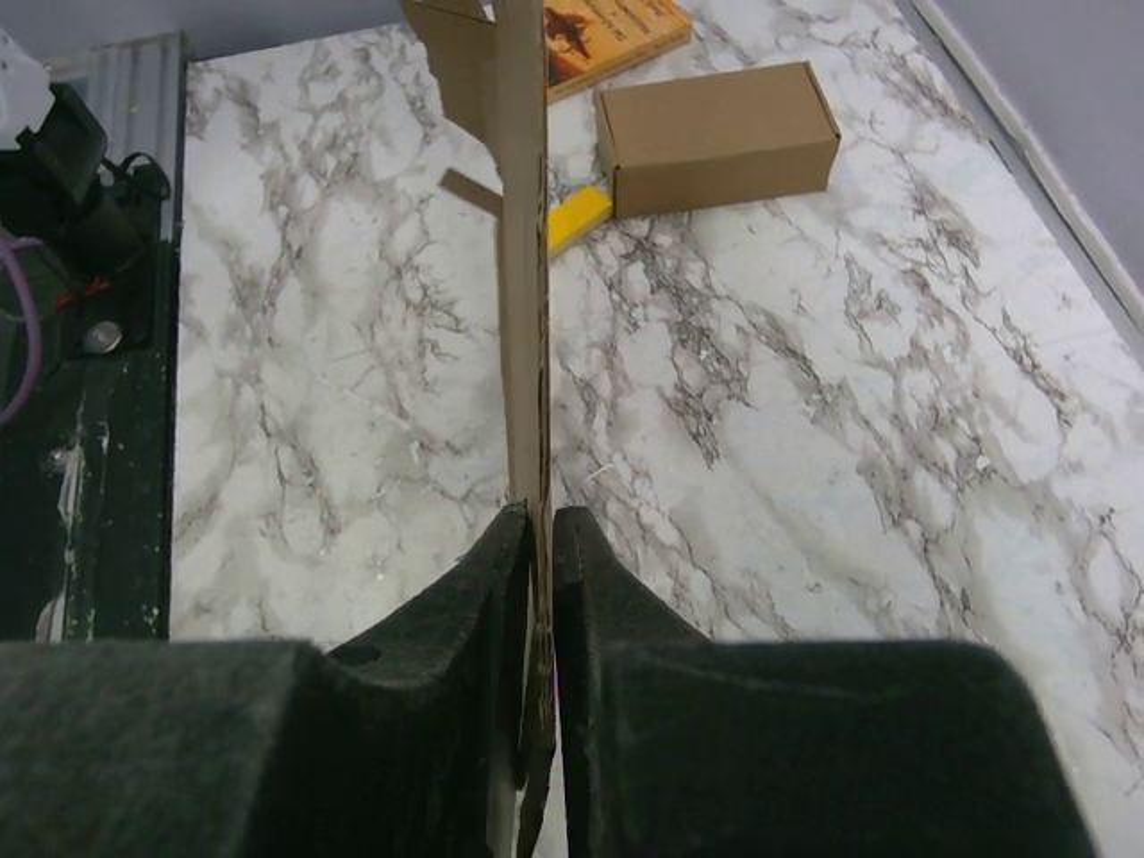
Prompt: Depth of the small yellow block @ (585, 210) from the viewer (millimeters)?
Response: The small yellow block @ (585, 210) sits about 573 millimeters away.

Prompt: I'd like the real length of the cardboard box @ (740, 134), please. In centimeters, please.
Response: 18.6 centimeters or so.

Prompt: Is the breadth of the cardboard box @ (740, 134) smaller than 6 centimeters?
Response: no

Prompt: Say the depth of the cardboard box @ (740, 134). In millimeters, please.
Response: It's about 551 millimeters away.

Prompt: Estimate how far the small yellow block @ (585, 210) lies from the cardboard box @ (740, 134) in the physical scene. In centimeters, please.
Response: Looks like 13.5 centimeters.

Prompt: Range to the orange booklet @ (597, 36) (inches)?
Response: 25.9 inches.

